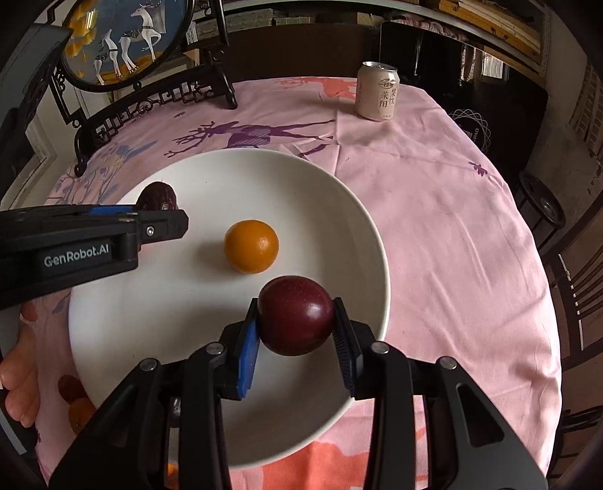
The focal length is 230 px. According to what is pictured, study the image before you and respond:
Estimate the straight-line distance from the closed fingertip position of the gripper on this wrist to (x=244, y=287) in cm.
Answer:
5.1

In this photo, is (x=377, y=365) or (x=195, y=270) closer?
(x=377, y=365)

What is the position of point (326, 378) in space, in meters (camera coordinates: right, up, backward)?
(0.015, -0.072, -0.111)

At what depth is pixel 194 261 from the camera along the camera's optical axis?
0.569 feet

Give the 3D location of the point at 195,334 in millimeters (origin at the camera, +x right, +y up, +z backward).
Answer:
(-71, -61, -142)

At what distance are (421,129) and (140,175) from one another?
41.8 cm

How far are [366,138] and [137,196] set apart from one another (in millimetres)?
275

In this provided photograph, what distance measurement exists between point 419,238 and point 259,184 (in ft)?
0.494

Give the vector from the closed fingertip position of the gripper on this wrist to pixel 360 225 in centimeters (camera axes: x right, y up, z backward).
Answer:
(4.1, 5.1, -2.5)

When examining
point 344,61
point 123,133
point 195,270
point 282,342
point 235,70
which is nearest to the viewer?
point 282,342

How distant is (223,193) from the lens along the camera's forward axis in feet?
0.685

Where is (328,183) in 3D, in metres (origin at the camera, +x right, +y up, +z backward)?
(0.024, 0.049, -0.177)

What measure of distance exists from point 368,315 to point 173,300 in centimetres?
13.9

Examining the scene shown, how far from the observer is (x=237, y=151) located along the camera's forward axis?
0.681 feet

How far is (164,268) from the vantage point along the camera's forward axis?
171 mm

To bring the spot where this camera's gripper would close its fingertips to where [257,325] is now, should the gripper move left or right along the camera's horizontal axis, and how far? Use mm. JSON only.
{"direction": "left", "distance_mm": 20}

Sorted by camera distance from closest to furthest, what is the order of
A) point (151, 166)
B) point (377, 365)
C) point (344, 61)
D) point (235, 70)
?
point (377, 365)
point (151, 166)
point (344, 61)
point (235, 70)

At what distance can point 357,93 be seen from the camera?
0.297m

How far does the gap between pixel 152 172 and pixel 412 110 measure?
43.6cm

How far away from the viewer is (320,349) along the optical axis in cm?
12.9

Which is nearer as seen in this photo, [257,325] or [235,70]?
[257,325]

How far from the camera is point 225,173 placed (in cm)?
21.0

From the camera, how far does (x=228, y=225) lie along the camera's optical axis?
7.52 inches

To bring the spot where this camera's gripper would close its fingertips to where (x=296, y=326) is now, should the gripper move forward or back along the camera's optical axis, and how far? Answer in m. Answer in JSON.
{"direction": "back", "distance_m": 0.031}

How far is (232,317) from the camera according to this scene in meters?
0.149

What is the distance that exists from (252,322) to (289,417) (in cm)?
6.0

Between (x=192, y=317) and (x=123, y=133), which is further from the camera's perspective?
(x=123, y=133)
